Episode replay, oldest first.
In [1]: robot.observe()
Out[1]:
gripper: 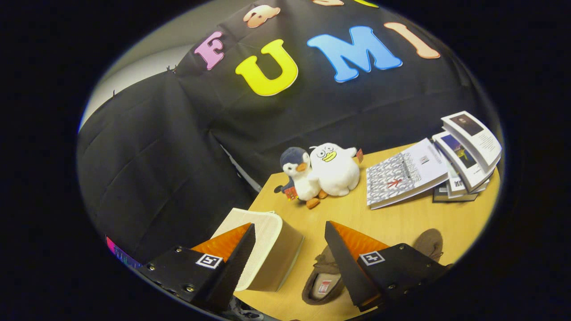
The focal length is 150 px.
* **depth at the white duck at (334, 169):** 44 centimeters
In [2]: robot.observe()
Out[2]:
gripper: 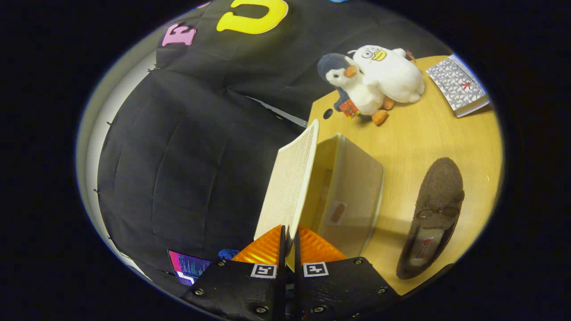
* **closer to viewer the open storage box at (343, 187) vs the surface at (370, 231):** The open storage box at (343, 187)
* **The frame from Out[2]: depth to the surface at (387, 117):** 32 centimeters
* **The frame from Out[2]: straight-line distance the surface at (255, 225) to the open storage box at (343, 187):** 94 centimeters
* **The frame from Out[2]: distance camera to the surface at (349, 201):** 21 centimeters
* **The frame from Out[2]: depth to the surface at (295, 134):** 110 centimeters
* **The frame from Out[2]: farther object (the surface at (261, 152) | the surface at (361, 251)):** The surface at (261, 152)
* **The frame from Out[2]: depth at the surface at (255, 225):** 96 centimeters
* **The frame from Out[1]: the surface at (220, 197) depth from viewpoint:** 101 centimeters
